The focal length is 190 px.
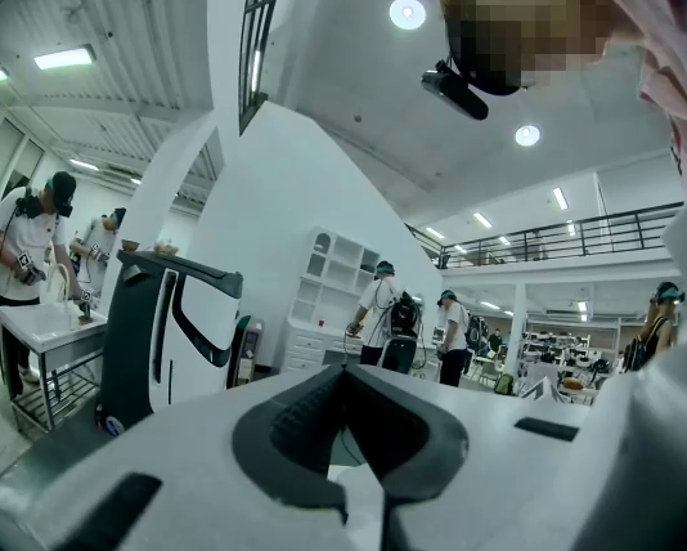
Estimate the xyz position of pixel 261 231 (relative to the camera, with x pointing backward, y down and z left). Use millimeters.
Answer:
(-2115, -516, 952)

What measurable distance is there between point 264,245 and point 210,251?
2.023ft

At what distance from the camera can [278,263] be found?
2172 mm

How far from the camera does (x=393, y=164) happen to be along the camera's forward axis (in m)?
5.782

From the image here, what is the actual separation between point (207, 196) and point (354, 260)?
3.238 meters

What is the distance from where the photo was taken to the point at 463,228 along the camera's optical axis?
7.104 meters

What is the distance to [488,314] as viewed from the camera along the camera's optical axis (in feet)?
19.966

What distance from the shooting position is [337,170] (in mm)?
2580

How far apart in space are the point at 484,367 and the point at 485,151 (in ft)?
19.036

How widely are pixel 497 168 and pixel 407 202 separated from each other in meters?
3.578

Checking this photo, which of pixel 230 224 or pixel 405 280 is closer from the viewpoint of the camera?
pixel 230 224

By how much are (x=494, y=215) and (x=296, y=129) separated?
7.013m

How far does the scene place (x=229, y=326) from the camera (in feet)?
3.059

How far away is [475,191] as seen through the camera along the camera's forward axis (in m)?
5.473

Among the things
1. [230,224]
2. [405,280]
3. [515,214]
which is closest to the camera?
[230,224]

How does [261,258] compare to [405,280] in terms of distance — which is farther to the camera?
[405,280]

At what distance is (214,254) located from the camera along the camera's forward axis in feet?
6.220

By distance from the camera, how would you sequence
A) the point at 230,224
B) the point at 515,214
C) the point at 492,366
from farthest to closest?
the point at 515,214
the point at 492,366
the point at 230,224

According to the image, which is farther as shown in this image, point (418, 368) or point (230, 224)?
point (418, 368)

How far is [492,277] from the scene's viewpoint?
4.266 metres

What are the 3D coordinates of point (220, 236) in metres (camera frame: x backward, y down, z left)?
(-1.930, -0.437, 1.382)

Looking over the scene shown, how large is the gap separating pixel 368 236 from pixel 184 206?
4.155m

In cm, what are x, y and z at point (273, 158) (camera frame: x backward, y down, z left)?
(-220.3, -152.3, 91.4)
